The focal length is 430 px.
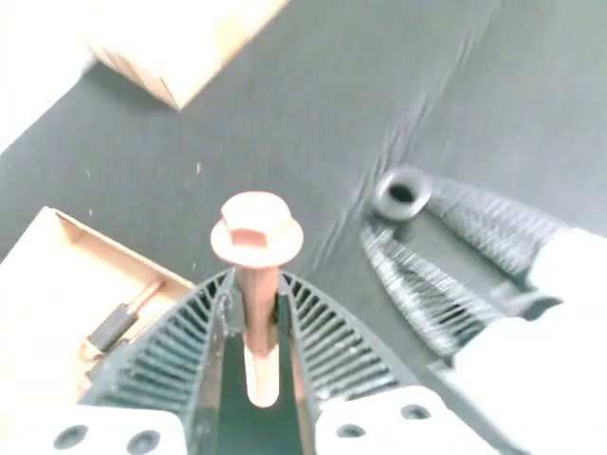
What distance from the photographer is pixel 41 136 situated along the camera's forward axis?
435 mm

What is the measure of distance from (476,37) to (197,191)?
1.010 feet

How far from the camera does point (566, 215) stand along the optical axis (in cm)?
34.3

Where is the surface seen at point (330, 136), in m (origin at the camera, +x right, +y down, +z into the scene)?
(0.033, -0.078, 0.398)

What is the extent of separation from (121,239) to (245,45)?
0.800 feet

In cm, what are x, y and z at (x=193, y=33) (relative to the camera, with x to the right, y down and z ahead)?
(-10.1, -18.6, 43.2)

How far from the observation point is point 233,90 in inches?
16.96

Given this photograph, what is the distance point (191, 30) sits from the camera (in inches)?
17.02

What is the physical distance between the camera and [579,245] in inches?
12.92

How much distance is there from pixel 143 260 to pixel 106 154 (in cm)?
12.7

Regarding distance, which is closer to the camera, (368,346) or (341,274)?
(368,346)

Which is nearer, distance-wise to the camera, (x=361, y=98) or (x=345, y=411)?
(x=345, y=411)

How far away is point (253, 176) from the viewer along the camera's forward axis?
0.388 m

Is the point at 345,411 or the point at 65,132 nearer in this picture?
the point at 345,411

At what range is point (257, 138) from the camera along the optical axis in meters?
0.404

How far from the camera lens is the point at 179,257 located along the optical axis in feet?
1.188

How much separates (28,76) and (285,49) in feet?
0.925

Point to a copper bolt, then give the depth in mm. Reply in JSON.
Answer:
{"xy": [257, 232], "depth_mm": 103}
